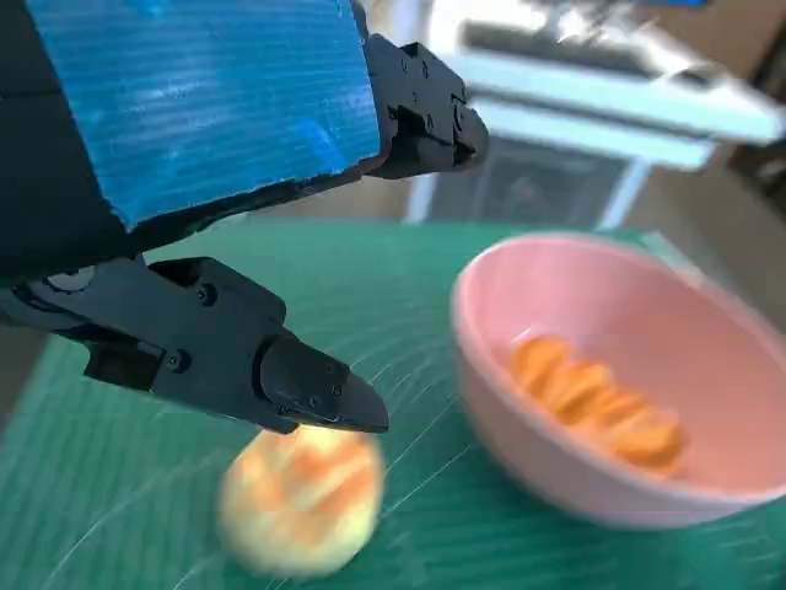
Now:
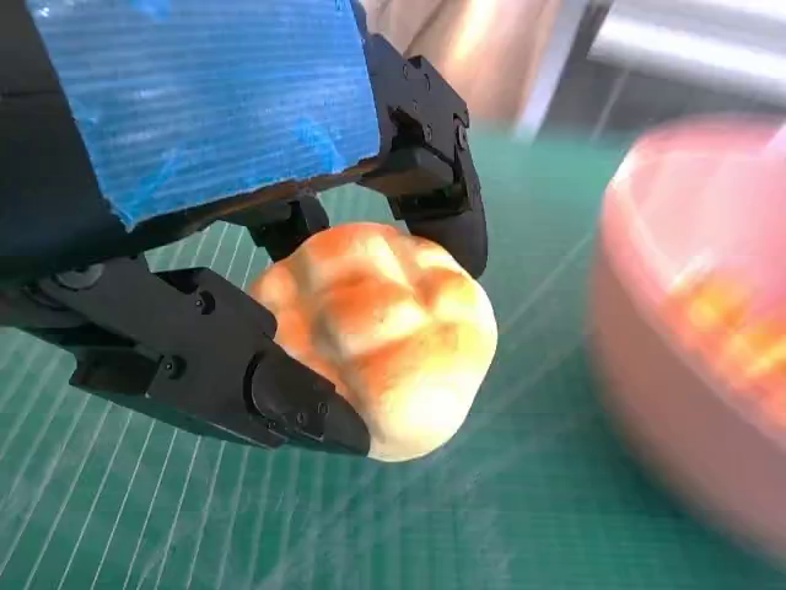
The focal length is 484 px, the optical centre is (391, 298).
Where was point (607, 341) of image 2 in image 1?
[469, 396]
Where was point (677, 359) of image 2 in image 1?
[503, 406]
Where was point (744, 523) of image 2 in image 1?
[563, 504]
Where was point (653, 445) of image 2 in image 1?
[507, 463]
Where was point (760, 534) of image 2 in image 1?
[572, 509]
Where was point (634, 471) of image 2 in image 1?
[509, 484]
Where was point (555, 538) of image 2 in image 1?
[456, 543]
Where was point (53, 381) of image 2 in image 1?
[46, 487]
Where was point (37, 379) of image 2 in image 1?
[31, 488]
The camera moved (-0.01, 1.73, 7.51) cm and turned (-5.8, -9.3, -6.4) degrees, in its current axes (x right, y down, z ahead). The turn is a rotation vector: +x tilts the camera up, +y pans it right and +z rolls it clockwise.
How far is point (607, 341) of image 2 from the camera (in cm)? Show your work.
Same point in image 1: (469, 396)
Lens distortion: small
With the camera's turn undone = (469, 396) rotated by (5.8, 9.3, 6.4) degrees = (541, 361)
Parallax in x = 541 − 607 = -66 px
Pixels from centre = 541 − 391 = 150 px
Depth = (focal length × move right − pixels from centre × move ahead) / parallax = (484 × (-0.01) − 150 × 7.51) / (-66) = (-4.84 − 1126.5) / (-66) = -1131.34 / (-66) = 17.1 cm
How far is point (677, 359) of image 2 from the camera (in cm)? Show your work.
Same point in image 1: (503, 406)
Lens distortion: small
With the camera's turn undone = (503, 406) rotated by (5.8, 9.3, 6.4) degrees = (576, 376)
Parallax in x = 576 − 677 = -101 px
Pixels from centre = 576 − 391 = 185 px
Depth = (focal length × move right − pixels from centre × move ahead) / parallax = (484 × (-0.01) − 185 × 7.51) / (-101) = (-4.84 − 1389.35) / (-101) = -1394.19 / (-101) = 13.8 cm
